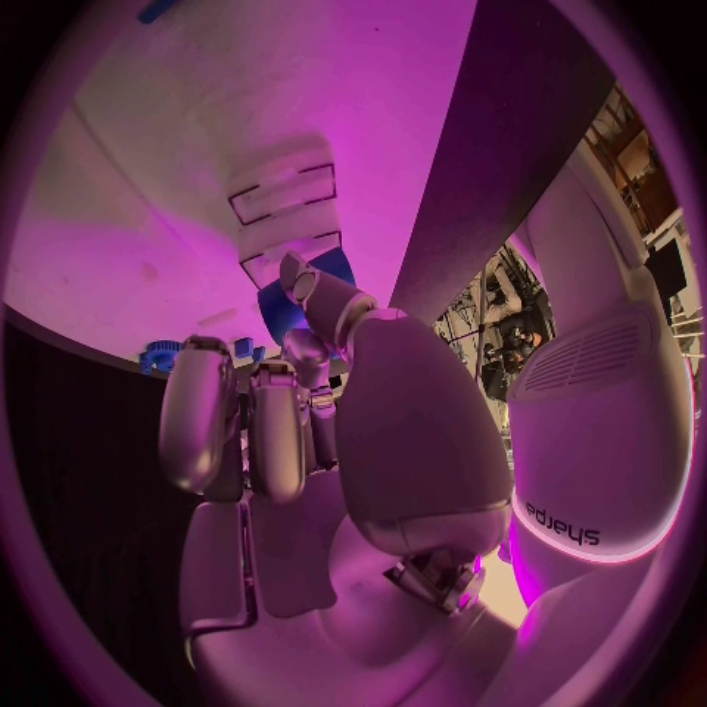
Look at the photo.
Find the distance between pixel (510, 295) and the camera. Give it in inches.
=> 68.4
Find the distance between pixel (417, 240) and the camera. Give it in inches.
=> 6.6
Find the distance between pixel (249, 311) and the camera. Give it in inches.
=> 7.7
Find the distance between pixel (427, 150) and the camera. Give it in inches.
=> 3.5
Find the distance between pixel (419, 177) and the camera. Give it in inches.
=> 4.2
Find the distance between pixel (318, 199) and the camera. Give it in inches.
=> 3.7
